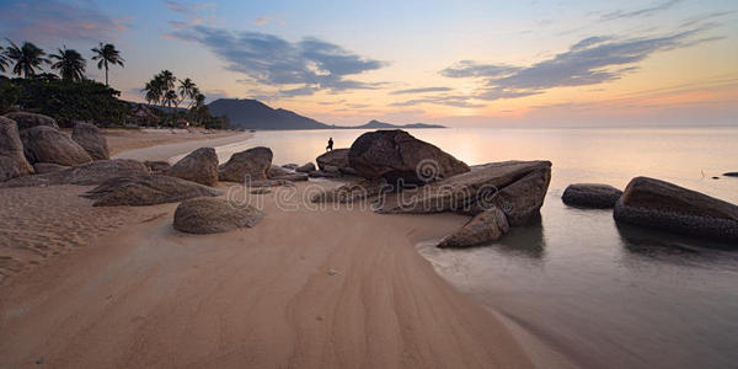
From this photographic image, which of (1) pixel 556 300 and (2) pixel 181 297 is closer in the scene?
(2) pixel 181 297

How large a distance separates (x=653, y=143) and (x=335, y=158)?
60546mm

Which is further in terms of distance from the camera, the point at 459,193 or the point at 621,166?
the point at 621,166

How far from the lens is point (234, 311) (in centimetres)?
314

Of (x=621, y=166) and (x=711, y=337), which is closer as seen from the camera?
(x=711, y=337)

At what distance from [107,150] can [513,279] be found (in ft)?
65.6

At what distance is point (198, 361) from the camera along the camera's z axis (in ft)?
8.07

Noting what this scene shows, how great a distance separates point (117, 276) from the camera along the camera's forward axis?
151 inches

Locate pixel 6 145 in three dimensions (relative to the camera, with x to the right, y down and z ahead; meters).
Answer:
(-12.83, -1.37, 10.53)

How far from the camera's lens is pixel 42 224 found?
5.59 metres

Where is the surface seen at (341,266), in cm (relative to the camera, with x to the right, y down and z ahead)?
(-42, 123, 448)

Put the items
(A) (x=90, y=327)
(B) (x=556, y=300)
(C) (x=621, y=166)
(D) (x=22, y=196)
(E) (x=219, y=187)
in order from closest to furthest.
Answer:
(A) (x=90, y=327)
(B) (x=556, y=300)
(D) (x=22, y=196)
(E) (x=219, y=187)
(C) (x=621, y=166)

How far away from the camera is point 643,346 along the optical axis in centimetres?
317

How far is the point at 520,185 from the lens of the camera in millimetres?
8164

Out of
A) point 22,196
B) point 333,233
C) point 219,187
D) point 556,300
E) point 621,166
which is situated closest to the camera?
point 556,300

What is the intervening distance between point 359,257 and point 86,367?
3296 millimetres

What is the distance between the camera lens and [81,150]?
1338cm

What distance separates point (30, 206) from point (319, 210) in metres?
6.56

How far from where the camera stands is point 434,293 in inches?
153

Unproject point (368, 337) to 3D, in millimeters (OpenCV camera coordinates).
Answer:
(-6, 1472, 2859)

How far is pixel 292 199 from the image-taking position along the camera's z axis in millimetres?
9266

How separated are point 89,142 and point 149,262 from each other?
16.1 metres

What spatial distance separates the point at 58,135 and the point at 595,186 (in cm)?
2201
